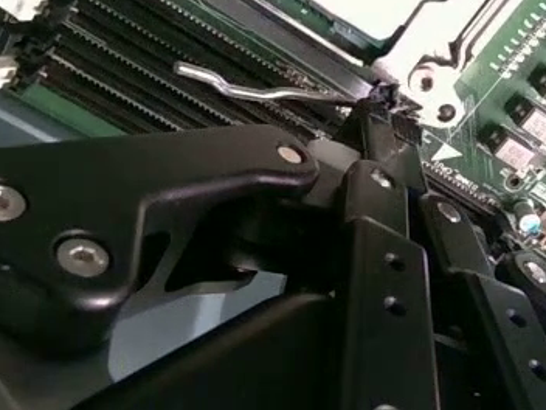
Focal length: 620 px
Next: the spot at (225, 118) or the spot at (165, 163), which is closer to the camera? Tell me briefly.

It looks like the spot at (165, 163) is nearer.

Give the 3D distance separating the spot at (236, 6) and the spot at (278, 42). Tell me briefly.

approx 0.014 m

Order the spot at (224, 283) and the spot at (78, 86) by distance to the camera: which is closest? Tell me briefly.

Closer: the spot at (224, 283)

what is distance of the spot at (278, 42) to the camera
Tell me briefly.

Its depth is about 0.159 m.

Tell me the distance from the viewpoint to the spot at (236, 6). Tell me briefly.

About 0.154 m from the camera.

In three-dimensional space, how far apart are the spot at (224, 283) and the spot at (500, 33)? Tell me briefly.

I'd say 0.101 m.

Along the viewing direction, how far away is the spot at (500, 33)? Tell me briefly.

Estimated at 0.155 m.

